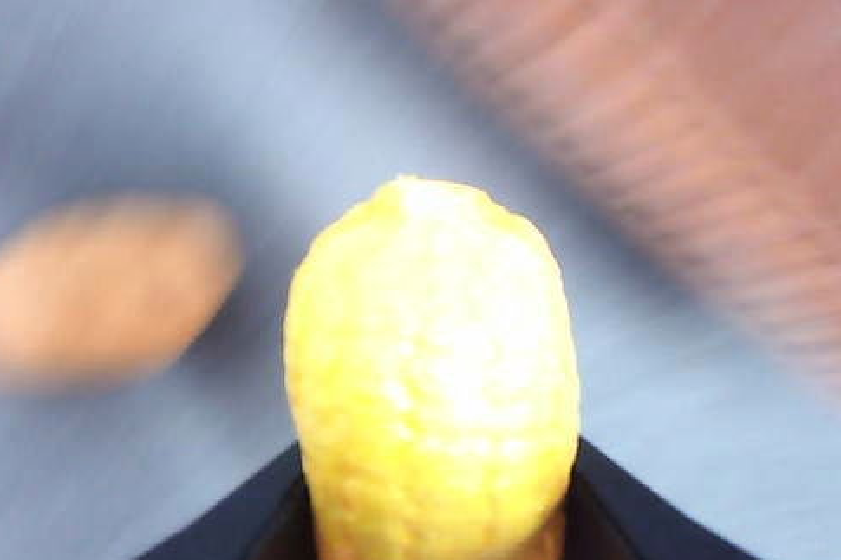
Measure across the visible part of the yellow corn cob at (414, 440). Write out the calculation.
Actual size ≈ 4.3 cm
Edges: (299, 440), (578, 440)
Apparent size = 578 - 299 = 279 px
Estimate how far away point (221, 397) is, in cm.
33.1
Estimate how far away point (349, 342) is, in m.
0.106
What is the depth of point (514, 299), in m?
0.111
